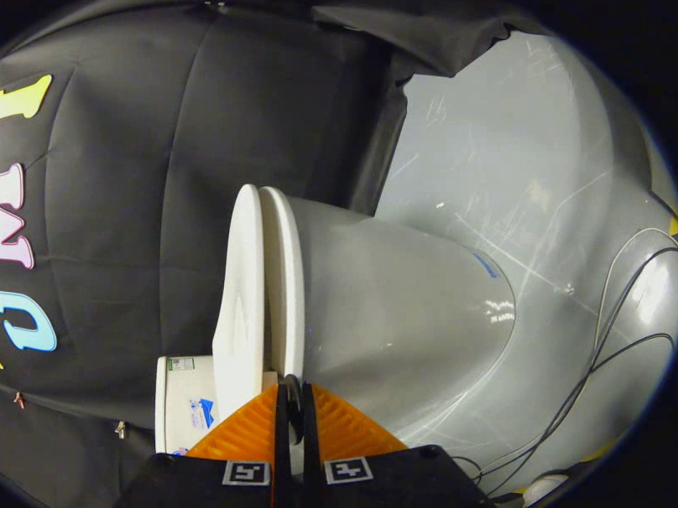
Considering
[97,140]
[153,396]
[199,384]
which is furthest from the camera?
[153,396]

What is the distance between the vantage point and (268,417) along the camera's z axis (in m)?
0.095

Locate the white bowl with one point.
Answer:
(402,316)

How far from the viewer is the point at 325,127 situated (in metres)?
0.666

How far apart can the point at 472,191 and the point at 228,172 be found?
560 mm

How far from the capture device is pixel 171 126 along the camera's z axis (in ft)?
1.624

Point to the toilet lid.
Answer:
(242, 299)

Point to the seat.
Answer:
(284, 282)

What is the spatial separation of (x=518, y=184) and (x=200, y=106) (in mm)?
700

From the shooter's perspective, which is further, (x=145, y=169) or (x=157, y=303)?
(x=157, y=303)

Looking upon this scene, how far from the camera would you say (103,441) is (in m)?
0.589

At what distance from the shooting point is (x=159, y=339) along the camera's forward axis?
2.314 feet

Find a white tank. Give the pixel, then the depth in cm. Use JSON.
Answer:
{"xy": [185, 400], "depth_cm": 32.2}

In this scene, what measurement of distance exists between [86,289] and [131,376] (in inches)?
17.64

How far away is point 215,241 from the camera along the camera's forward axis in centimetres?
66.9

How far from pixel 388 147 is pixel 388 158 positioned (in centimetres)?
3.8

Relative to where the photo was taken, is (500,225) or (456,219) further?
(456,219)

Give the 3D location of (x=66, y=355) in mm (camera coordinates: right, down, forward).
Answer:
(-956, 402, 544)

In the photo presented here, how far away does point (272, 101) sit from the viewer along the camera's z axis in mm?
575

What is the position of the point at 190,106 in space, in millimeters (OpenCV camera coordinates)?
(-324, -417, 492)

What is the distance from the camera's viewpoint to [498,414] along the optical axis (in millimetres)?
318
